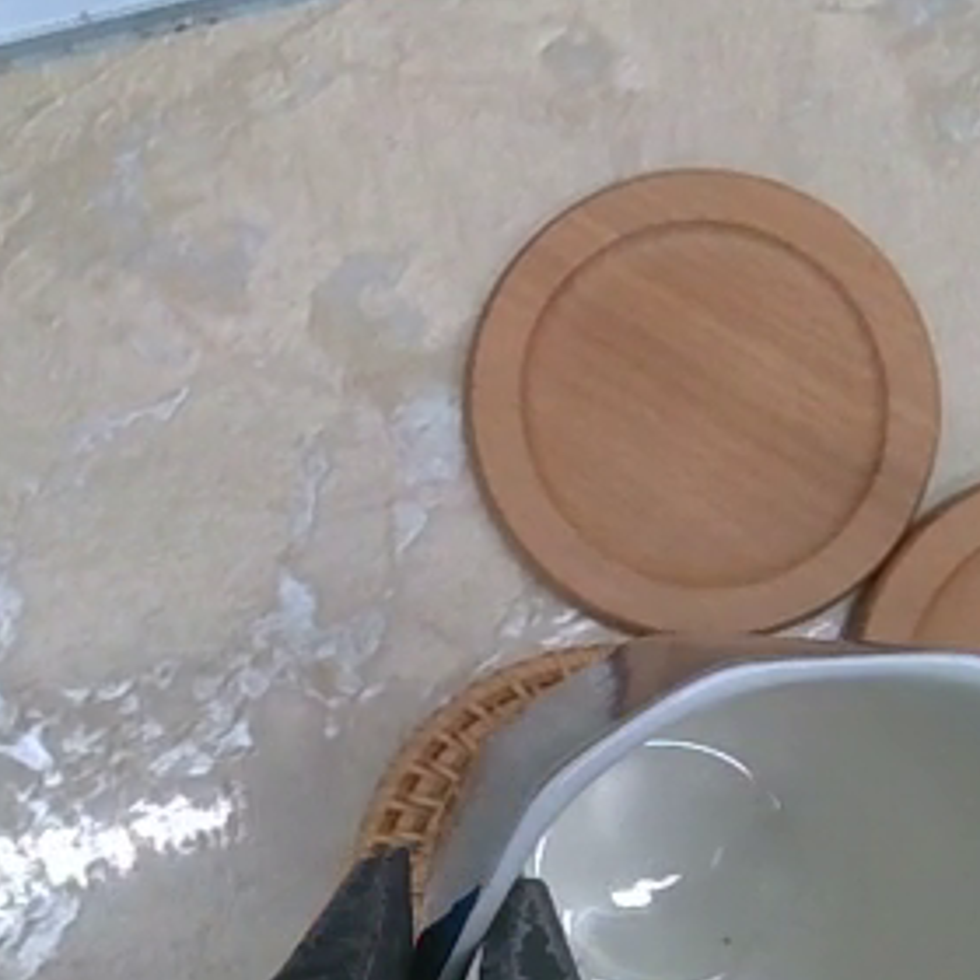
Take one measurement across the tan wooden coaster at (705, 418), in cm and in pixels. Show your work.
Actual span ≈ 8.8 cm
Edge pixels: (470, 402), (936, 402)
Apparent span = 936 - 470 = 466 px
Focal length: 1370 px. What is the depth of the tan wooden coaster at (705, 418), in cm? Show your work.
Depth = focal length * actual span / apparent span = 1370 * 8.8 / 466 = 25.9 cm
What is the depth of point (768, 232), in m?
0.259
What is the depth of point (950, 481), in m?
0.266
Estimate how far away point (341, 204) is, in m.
0.261
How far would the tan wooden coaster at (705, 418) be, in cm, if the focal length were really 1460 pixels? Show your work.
Depth = focal length * actual span / apparent span = 1460 * 8.8 / 466 = 27.6 cm
